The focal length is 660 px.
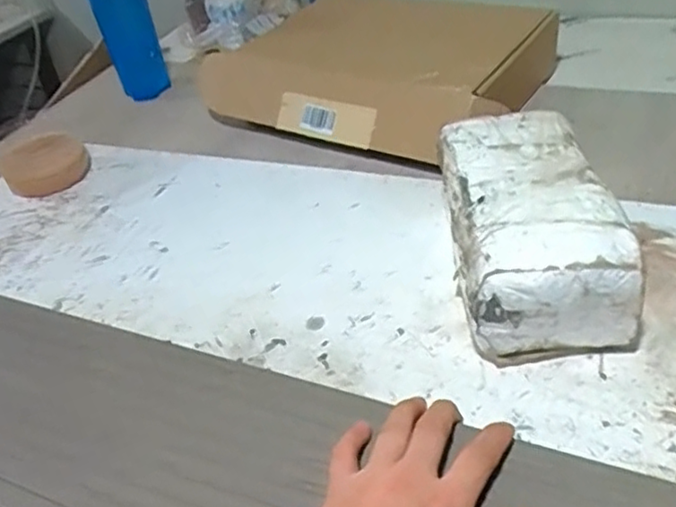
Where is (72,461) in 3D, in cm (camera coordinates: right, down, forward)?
(-17.1, 13.4, 42.5)

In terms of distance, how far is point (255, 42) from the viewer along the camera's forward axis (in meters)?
0.84

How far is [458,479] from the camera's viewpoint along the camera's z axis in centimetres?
35.3

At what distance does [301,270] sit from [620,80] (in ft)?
2.00

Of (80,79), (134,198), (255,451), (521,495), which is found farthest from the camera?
(80,79)

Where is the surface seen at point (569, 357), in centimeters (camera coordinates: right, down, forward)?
(18.2, 8.2, 51.6)

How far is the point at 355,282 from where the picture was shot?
0.61m

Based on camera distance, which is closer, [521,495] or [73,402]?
[521,495]

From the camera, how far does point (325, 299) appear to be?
0.60 meters

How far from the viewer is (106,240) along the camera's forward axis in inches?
28.96

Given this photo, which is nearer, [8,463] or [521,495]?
[521,495]

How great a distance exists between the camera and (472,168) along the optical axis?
1.826 ft

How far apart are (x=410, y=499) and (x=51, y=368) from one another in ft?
0.96

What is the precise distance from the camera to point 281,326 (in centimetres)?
58.3

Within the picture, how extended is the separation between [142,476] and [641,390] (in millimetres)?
356

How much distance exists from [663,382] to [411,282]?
22.1 centimetres

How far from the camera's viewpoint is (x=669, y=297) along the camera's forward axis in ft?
1.82

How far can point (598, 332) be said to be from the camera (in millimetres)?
493

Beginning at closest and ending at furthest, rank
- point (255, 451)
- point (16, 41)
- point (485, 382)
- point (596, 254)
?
point (255, 451) → point (596, 254) → point (485, 382) → point (16, 41)

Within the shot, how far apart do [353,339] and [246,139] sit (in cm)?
42.3

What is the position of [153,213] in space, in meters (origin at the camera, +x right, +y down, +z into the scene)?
(-0.213, -0.046, 0.762)

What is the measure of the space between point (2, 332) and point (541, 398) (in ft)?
1.40

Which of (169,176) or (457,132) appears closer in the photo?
(457,132)
